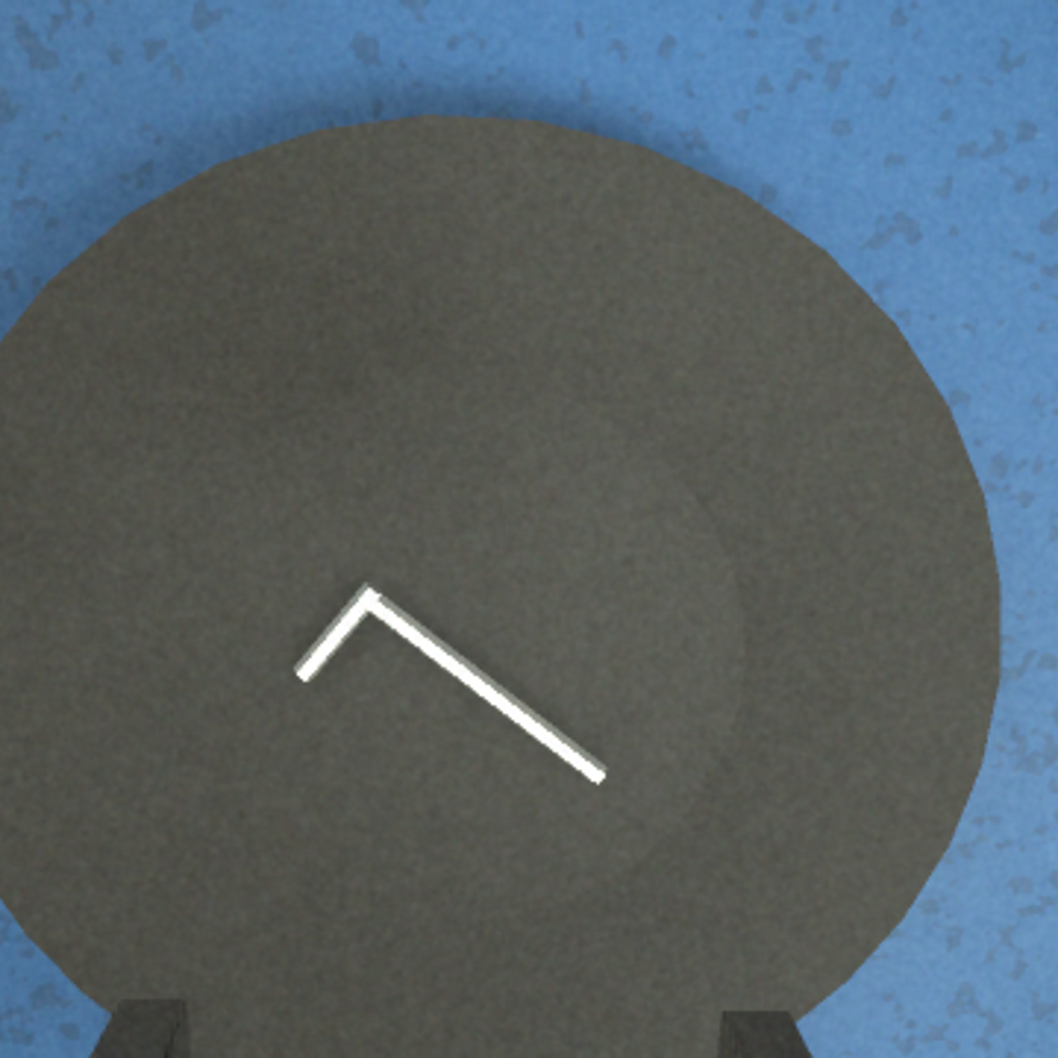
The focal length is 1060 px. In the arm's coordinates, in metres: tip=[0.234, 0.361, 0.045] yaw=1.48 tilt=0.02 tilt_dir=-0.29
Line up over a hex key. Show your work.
Hex key: pixel (451, 662)
Spot straight below the gripper: (459, 683)
Error right in the image ~ -0.002 m
Error up in the image ~ 0.006 m
Image right, in the arm's axes = (cos(yaw), sin(yaw)) = (cos(1.48), sin(1.48)) = (0.091, 0.996)
Image up, in the arm's axes = (-sin(yaw), cos(yaw)) = (-0.996, 0.091)
Move = error right * image right + error up * image up = -0.002 * (0.091, 0.996) + 0.006 * (-0.996, 0.091) = (-0.006, -0.001) m
Goal = tip + move = (0.234, 0.361) + (-0.006, -0.001) = (0.228, 0.360) m
Length of the move = sqrt((-0.006)**2 + (-0.001)**2) = 0.006 m
Lined up already (within 0.02 m)? 0.006 < 0.02, so yes
